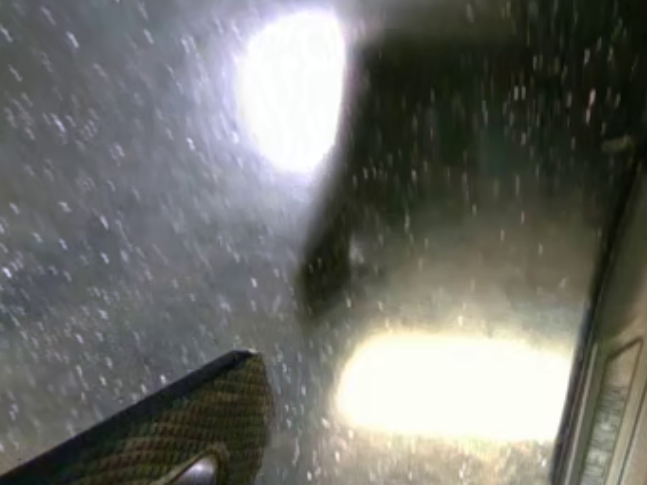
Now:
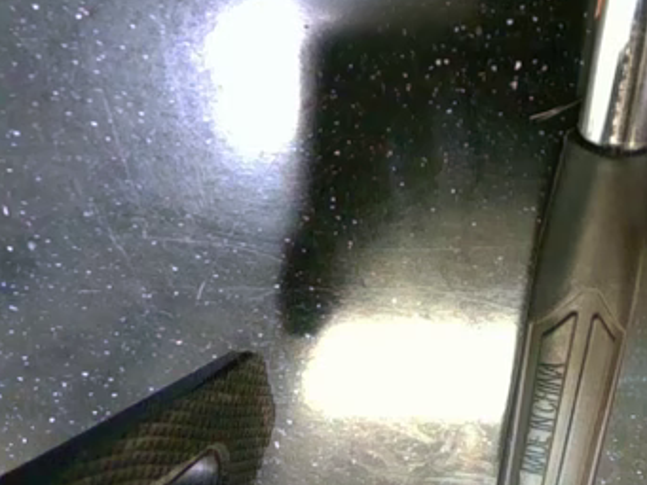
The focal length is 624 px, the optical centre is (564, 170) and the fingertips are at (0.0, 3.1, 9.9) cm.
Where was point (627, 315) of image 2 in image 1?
out of view
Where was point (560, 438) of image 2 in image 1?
[619, 460]
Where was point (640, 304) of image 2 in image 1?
out of view
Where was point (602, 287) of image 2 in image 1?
out of view
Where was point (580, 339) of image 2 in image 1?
[644, 363]
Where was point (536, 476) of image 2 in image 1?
out of view
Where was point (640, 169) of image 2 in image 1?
out of view
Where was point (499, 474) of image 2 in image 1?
out of view
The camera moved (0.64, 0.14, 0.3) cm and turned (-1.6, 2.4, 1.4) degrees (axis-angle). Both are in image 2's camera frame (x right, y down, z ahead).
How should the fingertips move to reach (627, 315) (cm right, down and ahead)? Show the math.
Match in image 1: out of view, so can't triangulate
Depth ≈ 9.1 cm
Right of the camera = (x - centre x) × depth / focal length = (627 - 564) × 9.1 / 624 = 0.9 cm
Down from the camera = (y - centre y) × depth / focal length = (315 - 170) × 9.1 / 624 = 2.1 cm
From the fingertips = (right, down, depth) - fingertips = (0.9, 2.1, 9.1) - (0.0, 3.1, 9.9) = (0.9, -1.0, -0.8) cm
Between the fingers? maybe
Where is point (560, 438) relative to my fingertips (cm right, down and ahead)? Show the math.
Match in image 1: (619, 460)
Lens distortion: small
Corrected for the turn = (619, 460) rotated by (1.6, -2.4, -1.4) degrees = (599, 437)
Parallax in x = 599 - 560 = 39 px
Pixels from centre = 599 - 564 = 35 px
Depth = (focal length × move right - pixels from centre × move ahead) / parallax = (624 × 0.64 - 35 × 0.3) / 39 = (399.36 - 10.5) / 39 = 388.86 / 39 = 10.0 cm
Right of the camera = (x - centre x) × depth / focal length = (560 - 564) × 10.0 / 624 = -0.1 cm
Down from the camera = (y - centre y) × depth / focal length = (438 - 170) × 10.0 / 624 = 4.3 cm
From the fingertips = (right, down, depth) - fingertips = (-0.1, 4.3, 10.0) - (0.0, 3.1, 9.9) = (-0.1, 1.2, 0.1) cm
Between the fingers? maybe
